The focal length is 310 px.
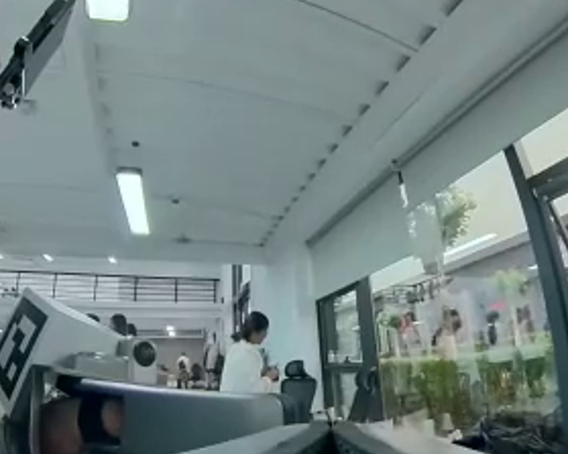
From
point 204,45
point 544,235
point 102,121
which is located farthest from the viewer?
point 102,121

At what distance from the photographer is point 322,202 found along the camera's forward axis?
2.862 meters

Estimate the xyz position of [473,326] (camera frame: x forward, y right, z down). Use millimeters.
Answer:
(1552, 1124, 579)

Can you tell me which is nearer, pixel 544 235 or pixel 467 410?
pixel 544 235

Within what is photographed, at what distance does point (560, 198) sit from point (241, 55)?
6.350 feet

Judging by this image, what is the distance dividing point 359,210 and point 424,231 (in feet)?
2.562

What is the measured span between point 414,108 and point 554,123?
0.819 m

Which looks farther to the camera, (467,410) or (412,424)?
(412,424)

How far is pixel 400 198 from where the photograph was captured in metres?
2.204

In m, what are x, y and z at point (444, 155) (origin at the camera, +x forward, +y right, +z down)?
(1.802, 1.010, -0.482)

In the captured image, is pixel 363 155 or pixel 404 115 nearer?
pixel 404 115

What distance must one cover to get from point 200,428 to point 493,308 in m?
1.827

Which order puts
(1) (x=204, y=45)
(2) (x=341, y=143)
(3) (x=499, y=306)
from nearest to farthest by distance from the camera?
(3) (x=499, y=306), (1) (x=204, y=45), (2) (x=341, y=143)

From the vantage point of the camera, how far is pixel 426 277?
196.3cm

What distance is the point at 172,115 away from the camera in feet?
7.163

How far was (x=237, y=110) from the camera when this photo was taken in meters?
2.202

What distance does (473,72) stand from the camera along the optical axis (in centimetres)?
145.5

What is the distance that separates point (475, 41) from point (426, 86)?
1.267 ft

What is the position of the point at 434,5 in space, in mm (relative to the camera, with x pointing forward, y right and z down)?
(1427, 780, -1267)

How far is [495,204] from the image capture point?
1.498 meters

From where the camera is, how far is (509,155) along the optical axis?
1.375 metres

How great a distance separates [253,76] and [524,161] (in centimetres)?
167.0

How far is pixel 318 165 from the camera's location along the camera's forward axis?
2838 millimetres
